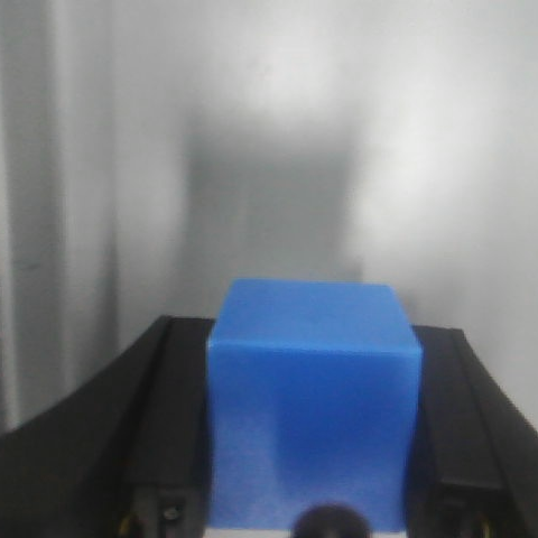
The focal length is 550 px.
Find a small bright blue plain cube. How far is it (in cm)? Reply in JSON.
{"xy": [315, 361], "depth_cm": 8.8}
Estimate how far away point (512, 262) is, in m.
0.154
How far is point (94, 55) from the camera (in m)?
0.139
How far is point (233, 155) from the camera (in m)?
0.144
